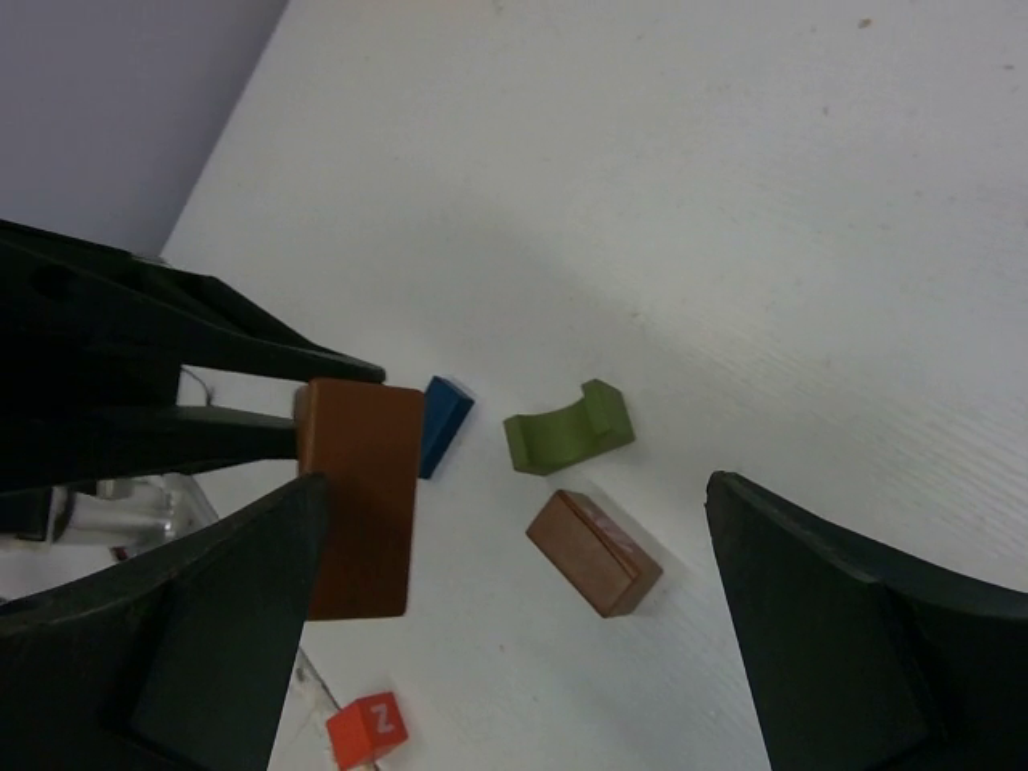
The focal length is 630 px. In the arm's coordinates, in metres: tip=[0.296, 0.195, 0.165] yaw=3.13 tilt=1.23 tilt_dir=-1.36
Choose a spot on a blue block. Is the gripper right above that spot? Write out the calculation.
Blue block: pixel (444, 421)
Spot straight below the gripper: (730, 527)
Offset right in the image ≈ -0.163 m
Offset up in the image ≈ 0.070 m
Image right, in the arm's axes = (cos(yaw), sin(yaw)) = (cos(3.13), sin(3.13)) = (-1.000, 0.012)
Image up, in the arm's axes = (-sin(yaw), cos(yaw)) = (-0.012, -1.000)
Move = offset right * image right + offset up * image up = -0.163 * (-1.000, 0.012) + 0.070 * (-0.012, -1.000) = (0.162, -0.072) m
Target = tip + move = (0.296, 0.195) + (0.162, -0.072) = (0.458, 0.123) m
Distance to move = sqrt(0.162^2 + (-0.072)^2) = 0.177 m
Lined up (within 0.02 m)? 0.177 >= 0.02, so no
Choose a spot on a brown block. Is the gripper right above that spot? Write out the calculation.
Brown block: pixel (595, 551)
Spot straight below the gripper: (730, 527)
Offset right in the image ≈ -0.055 m
Offset up in the image ≈ -0.011 m
Image right, in the arm's axes = (cos(yaw), sin(yaw)) = (cos(3.13), sin(3.13)) = (-1.000, 0.012)
Image up, in the arm's axes = (-sin(yaw), cos(yaw)) = (-0.012, -1.000)
Move = offset right * image right + offset up * image up = -0.055 * (-1.000, 0.012) + (-0.011) * (-0.012, -1.000) = (0.055, 0.010) m
Target = tip + move = (0.296, 0.195) + (0.055, 0.010) = (0.351, 0.205) m
Distance to move = sqrt(0.055^2 + 0.010^2) = 0.056 m
Lined up (within 0.02 m)? 0.056 >= 0.02, so no
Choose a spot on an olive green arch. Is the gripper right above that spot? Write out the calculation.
Olive green arch: pixel (567, 429)
Spot straight below the gripper: (730, 527)
Offset right in the image ≈ -0.078 m
Offset up in the image ≈ 0.054 m
Image right, in the arm's axes = (cos(yaw), sin(yaw)) = (cos(3.13), sin(3.13)) = (-1.000, 0.012)
Image up, in the arm's axes = (-sin(yaw), cos(yaw)) = (-0.012, -1.000)
Move = offset right * image right + offset up * image up = -0.078 * (-1.000, 0.012) + 0.054 * (-0.012, -1.000) = (0.077, -0.055) m
Target = tip + move = (0.296, 0.195) + (0.077, -0.055) = (0.373, 0.140) m
Distance to move = sqrt(0.077^2 + (-0.055)^2) = 0.095 m
Lined up (within 0.02 m)? 0.095 >= 0.02, so no
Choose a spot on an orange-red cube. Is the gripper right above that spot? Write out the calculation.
Orange-red cube: pixel (367, 726)
Spot straight below the gripper: (730, 527)
Offset right in the image ≈ -0.206 m
Offset up in the image ≈ -0.102 m
Image right, in the arm's axes = (cos(yaw), sin(yaw)) = (cos(3.13), sin(3.13)) = (-1.000, 0.012)
Image up, in the arm's axes = (-sin(yaw), cos(yaw)) = (-0.012, -1.000)
Move = offset right * image right + offset up * image up = -0.206 * (-1.000, 0.012) + (-0.102) * (-0.012, -1.000) = (0.207, 0.100) m
Target = tip + move = (0.296, 0.195) + (0.207, 0.100) = (0.503, 0.295) m
Distance to move = sqrt(0.207^2 + 0.100^2) = 0.230 m
Lined up (within 0.02 m)? 0.230 >= 0.02, so no
